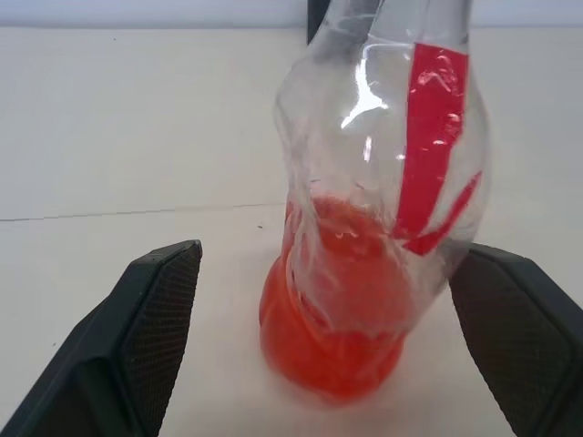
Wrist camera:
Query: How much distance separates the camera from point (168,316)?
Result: 7.6 centimeters.
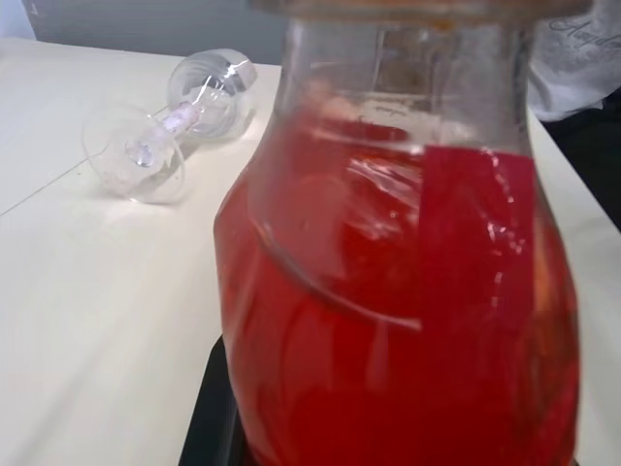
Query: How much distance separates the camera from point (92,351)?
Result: 16.6 centimeters.
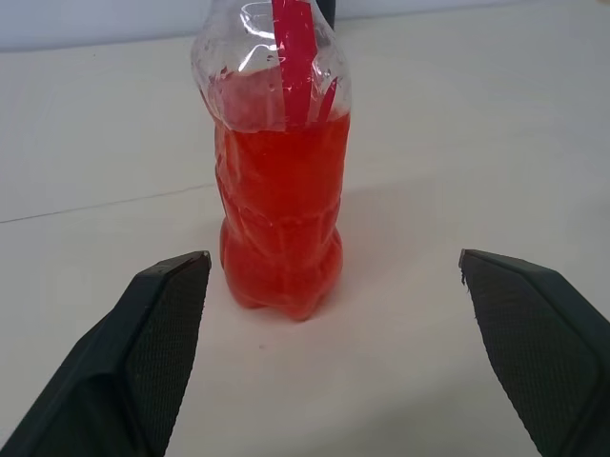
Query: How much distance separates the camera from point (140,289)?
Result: 7.3 centimeters.
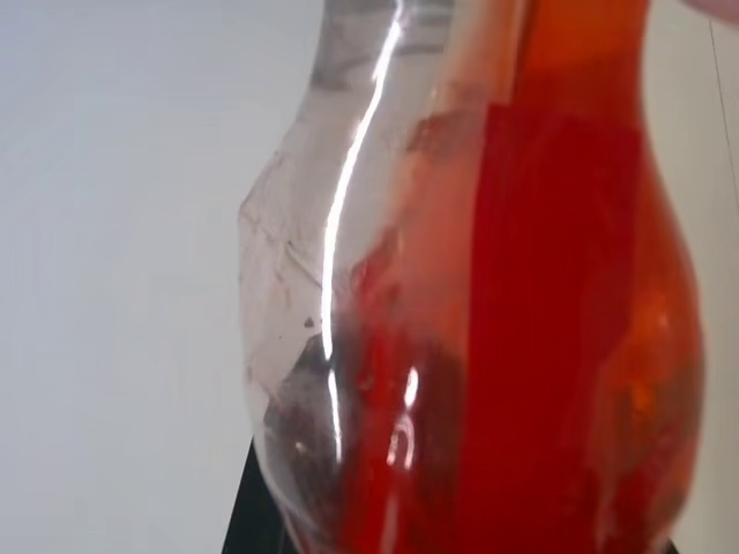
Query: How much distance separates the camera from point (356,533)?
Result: 5.8 centimeters.
